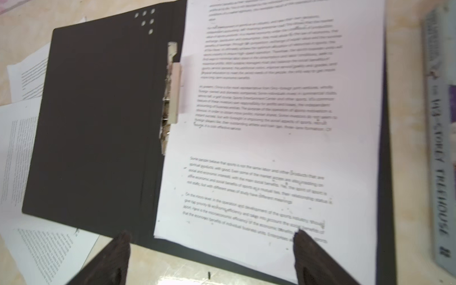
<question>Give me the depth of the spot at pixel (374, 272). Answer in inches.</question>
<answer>6.8</answer>
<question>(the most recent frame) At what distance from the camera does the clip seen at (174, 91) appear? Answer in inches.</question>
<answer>8.3</answer>
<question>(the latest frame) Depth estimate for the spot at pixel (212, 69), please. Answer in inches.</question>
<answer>8.9</answer>
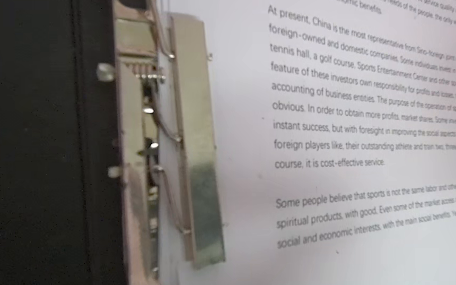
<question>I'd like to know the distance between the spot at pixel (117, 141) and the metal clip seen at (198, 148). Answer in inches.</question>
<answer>0.8</answer>
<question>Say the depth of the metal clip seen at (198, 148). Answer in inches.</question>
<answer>4.5</answer>
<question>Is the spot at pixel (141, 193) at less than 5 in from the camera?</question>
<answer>Yes</answer>
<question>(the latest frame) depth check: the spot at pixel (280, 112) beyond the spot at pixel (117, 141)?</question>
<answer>Yes</answer>
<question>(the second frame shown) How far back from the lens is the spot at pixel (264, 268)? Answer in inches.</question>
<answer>4.7</answer>
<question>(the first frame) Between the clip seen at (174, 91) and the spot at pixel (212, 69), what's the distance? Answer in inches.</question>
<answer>2.1</answer>
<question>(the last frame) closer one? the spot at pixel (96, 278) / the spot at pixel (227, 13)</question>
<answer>spot at pixel (96, 278)</answer>
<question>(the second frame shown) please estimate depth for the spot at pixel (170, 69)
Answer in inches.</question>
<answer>4.6</answer>
